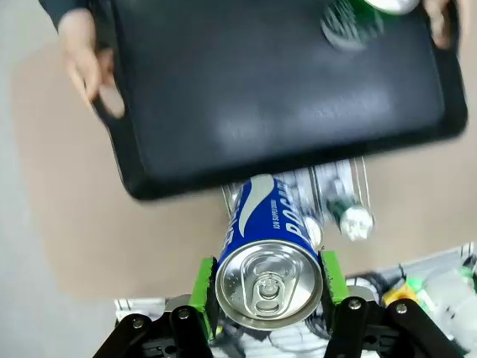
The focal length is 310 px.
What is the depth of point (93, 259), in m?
0.613
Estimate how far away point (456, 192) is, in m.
0.523
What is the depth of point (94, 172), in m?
0.570
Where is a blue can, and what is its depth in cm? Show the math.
Location: (268, 277)
Edges: (222, 252), (315, 252)
Apparent size = 315 - 222 = 93 px
Real size ≈ 4.2 cm
Distance = focal length * real size / apparent size = 310 * 4.2 / 93 = 14.0 cm
